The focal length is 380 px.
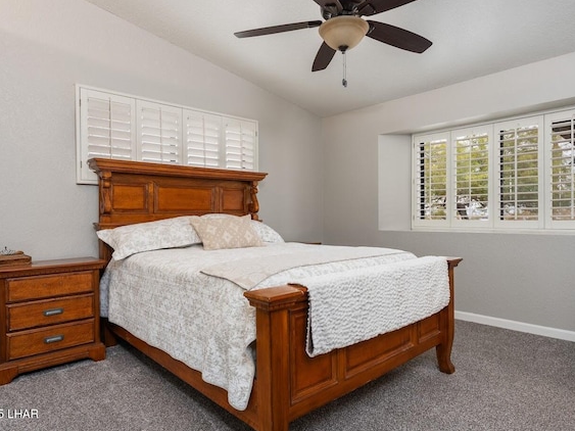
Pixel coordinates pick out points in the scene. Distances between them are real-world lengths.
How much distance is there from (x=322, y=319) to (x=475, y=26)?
8.20 ft

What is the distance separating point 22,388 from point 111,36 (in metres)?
2.78

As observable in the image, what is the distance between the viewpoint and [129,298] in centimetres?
260

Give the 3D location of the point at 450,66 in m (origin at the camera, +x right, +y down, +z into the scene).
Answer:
(1.46, -1.32, 3.38)

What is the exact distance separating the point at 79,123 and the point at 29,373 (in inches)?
74.3

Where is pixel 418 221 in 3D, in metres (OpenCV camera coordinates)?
(1.50, 0.06, 4.35)

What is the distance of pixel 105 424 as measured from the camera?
6.29 feet

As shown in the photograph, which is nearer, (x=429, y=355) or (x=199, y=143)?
(x=429, y=355)

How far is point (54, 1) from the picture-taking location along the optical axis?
302cm

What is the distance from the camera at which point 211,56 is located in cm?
385

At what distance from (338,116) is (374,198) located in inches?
46.6

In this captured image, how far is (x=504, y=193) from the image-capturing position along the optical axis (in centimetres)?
361

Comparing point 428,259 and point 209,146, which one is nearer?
point 428,259

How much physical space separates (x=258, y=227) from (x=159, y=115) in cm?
139

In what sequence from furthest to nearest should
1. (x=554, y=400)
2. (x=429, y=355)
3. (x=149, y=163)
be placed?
(x=149, y=163) → (x=429, y=355) → (x=554, y=400)

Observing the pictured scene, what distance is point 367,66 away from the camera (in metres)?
3.60

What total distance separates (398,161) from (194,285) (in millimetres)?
3179

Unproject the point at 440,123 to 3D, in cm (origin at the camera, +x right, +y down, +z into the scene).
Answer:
(155, -93, 383)

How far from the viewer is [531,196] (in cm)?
343

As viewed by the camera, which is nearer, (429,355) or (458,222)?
(429,355)

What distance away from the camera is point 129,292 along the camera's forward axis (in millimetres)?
2615

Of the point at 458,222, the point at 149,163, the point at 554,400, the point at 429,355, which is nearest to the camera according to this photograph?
the point at 554,400

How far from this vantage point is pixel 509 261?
343 centimetres
